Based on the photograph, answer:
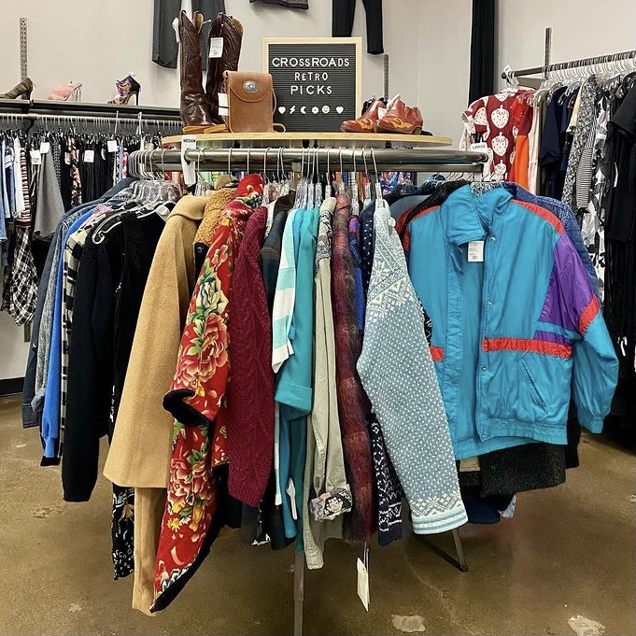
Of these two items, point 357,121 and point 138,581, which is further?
point 357,121

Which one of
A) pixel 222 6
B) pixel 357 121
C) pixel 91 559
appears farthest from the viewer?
pixel 222 6

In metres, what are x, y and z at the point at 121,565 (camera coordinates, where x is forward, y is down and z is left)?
(1.82, 0.65, 0.52)

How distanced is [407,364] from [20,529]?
79.5 inches

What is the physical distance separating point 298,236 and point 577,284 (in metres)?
0.67

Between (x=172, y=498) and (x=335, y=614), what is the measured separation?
92cm

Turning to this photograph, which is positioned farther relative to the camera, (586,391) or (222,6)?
(222,6)

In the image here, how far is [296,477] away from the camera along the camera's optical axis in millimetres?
1593

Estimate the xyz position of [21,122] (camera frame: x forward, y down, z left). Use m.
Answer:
(4.14, -1.18, 1.78)

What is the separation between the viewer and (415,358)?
1532 millimetres

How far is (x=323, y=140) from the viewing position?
2072 mm

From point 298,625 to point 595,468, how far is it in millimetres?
2072

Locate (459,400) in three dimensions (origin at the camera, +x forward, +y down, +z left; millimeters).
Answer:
(1714, 205, -351)

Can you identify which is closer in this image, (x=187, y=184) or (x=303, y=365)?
(x=303, y=365)

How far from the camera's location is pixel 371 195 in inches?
81.3

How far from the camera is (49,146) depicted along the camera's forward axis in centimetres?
394

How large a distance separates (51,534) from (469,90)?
4.07 meters

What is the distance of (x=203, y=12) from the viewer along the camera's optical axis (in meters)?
4.86

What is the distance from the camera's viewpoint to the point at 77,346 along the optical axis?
1670 mm

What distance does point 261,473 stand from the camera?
4.90 feet

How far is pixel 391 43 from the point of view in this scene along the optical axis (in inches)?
226

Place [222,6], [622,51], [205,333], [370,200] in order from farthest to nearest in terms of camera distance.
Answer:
[222,6] > [622,51] > [370,200] > [205,333]

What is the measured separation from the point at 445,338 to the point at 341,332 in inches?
11.9
